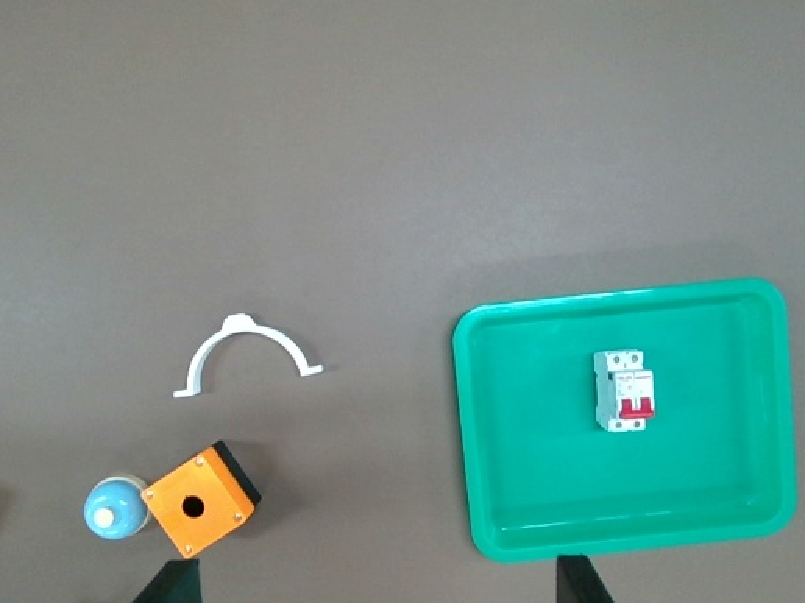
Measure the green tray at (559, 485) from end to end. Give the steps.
True size ≈ 33.0 cm
Edges: (461, 437), (790, 403)
Apparent size = sqrt((790 - 461)^2 + (437 - 403)^2) = 331 px
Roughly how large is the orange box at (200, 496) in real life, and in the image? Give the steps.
True size ≈ 7.6 cm
Edges: (180, 465), (225, 533)
Apparent size = sqrt((225 - 180)^2 + (533 - 465)^2) = 82 px
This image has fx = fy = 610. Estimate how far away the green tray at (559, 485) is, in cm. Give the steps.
Distance = focal length * true size / apparent size = 610 * 33.0 / 331 = 60.8 cm
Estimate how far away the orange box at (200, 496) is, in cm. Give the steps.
Distance = focal length * true size / apparent size = 610 * 7.6 / 82 = 56.5 cm
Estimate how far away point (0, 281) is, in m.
0.610
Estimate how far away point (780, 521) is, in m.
0.605
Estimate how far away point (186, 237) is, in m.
0.608
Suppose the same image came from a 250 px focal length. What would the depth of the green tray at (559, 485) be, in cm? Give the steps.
Distance = focal length * true size / apparent size = 250 * 33.0 / 331 = 24.9 cm
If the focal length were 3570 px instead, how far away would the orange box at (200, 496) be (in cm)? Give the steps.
Distance = focal length * true size / apparent size = 3570 * 7.6 / 82 = 330.9 cm
